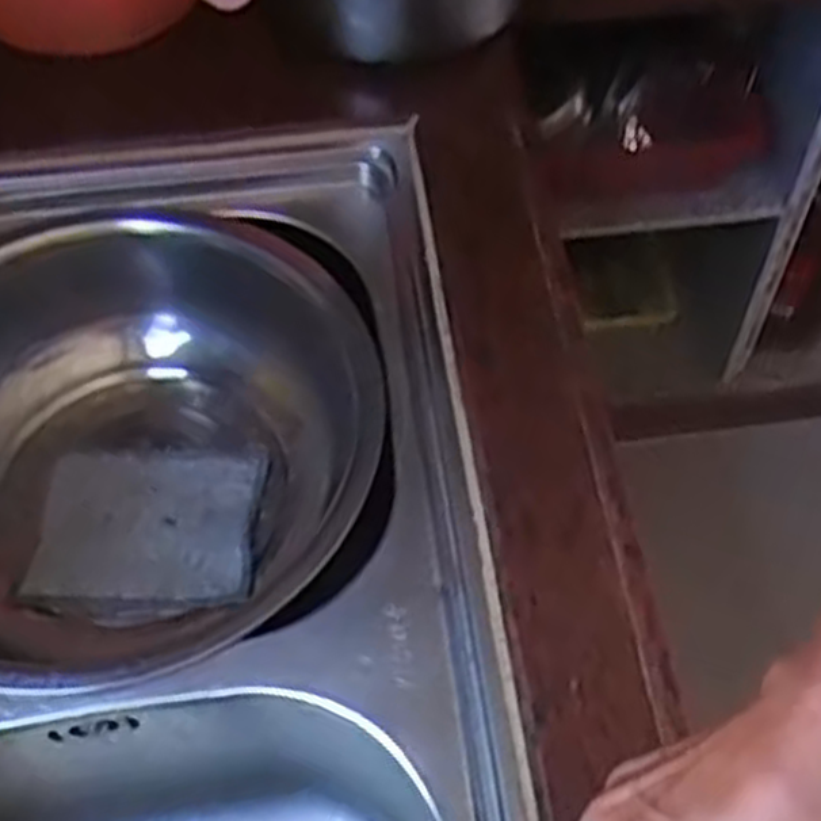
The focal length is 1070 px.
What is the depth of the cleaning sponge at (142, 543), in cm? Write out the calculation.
Opposite edges: (19, 583), (252, 583)
Actual size ≈ 15.1 cm
Size in the image = 252 − 19 = 233 px
Depth = focal length × actual size / size in the image = 1070 × 15.1 / 233 = 69.3 cm
